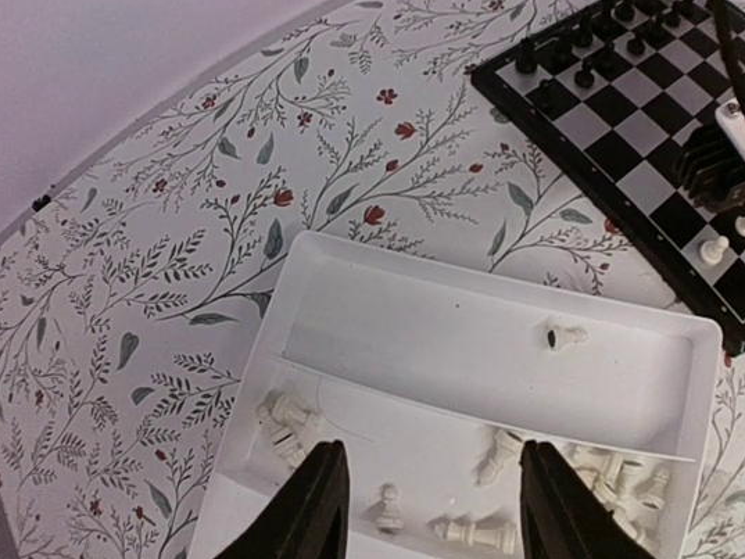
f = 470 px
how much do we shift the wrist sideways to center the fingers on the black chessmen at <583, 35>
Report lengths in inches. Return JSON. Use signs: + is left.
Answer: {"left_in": -4.7}
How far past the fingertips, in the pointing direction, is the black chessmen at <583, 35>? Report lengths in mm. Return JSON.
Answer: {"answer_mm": 321}
